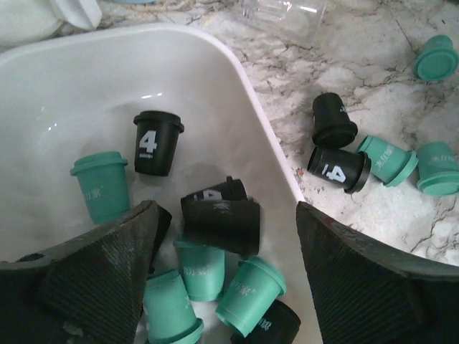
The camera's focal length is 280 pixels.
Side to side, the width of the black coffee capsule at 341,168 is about 2.8 centimetres.
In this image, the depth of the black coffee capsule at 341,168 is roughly 21.6 centimetres.
